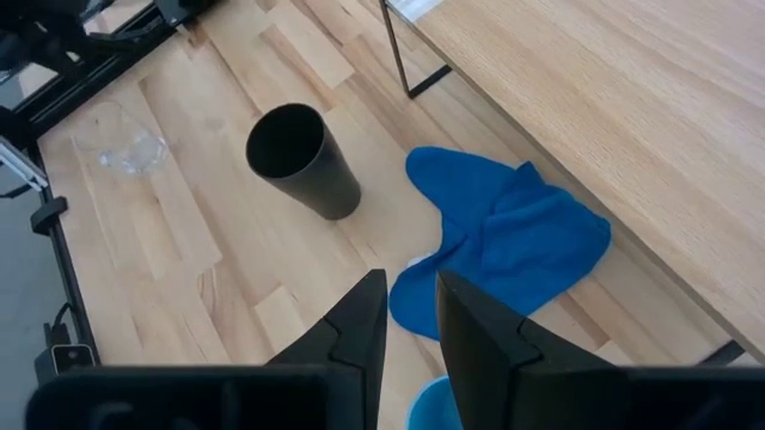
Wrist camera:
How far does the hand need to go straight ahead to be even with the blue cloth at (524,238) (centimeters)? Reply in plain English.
Measured along the approach axis, the fingertips are short of the blue cloth at (524,238) by 24.0 cm.
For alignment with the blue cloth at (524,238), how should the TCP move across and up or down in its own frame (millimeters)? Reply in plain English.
The sideways and vertical offset from the gripper's axis to the blue cloth at (524,238) is 124 mm to the right and 91 mm down.
